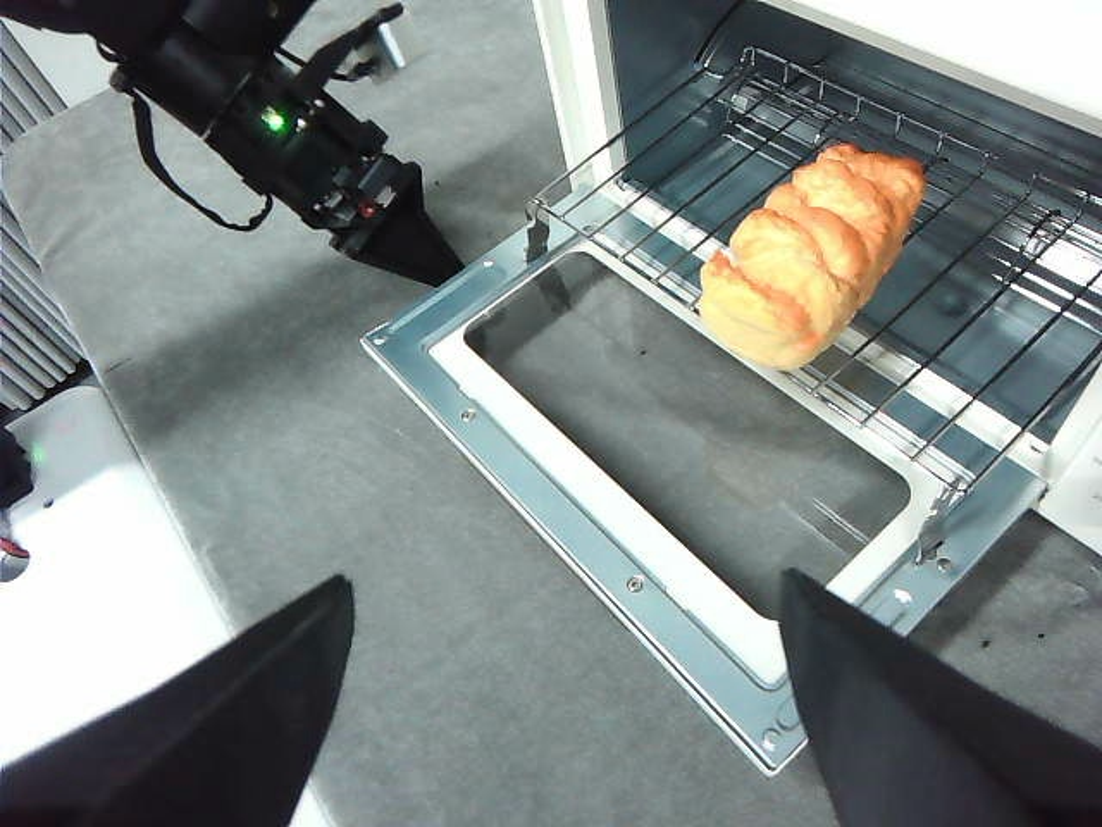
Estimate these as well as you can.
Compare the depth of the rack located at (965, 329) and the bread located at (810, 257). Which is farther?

The rack.

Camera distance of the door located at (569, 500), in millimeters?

Roughly 372 mm.

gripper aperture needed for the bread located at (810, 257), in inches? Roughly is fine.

Roughly 2 in.

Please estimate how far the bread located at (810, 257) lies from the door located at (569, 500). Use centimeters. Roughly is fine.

Roughly 16 cm.

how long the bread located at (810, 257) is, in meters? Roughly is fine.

Roughly 0.10 m.

